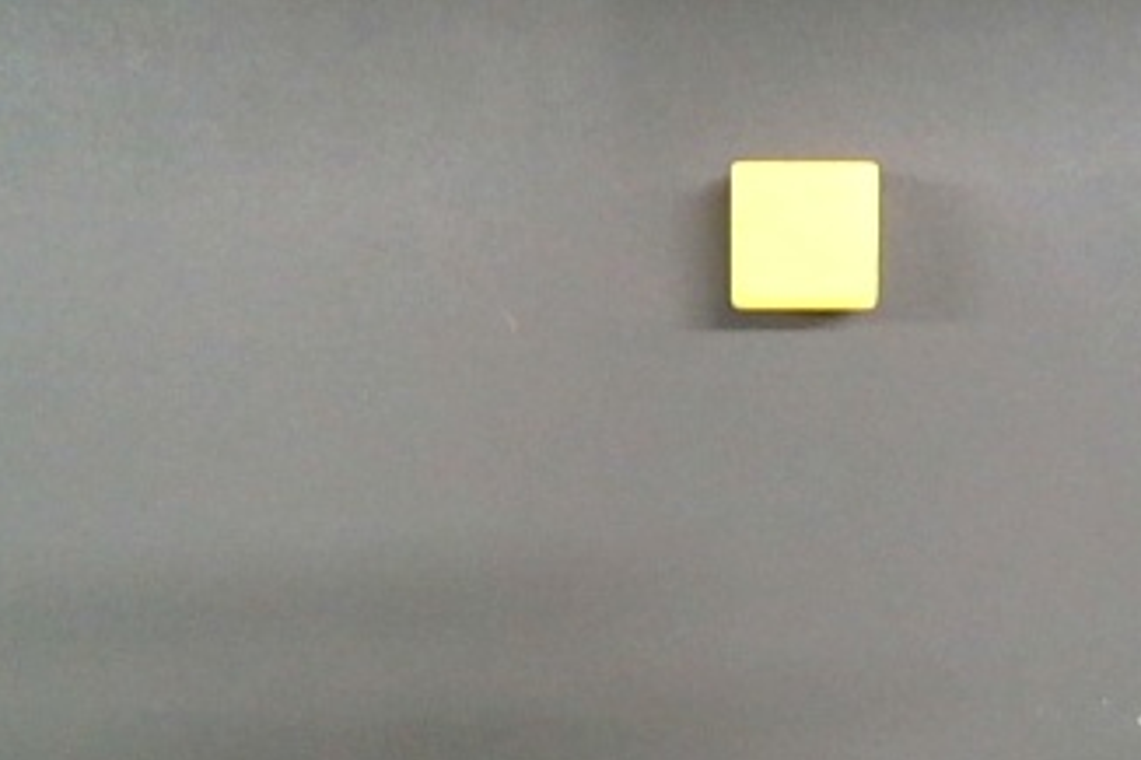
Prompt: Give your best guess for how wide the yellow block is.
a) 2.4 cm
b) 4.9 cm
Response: b)

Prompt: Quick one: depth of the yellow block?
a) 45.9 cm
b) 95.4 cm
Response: a)

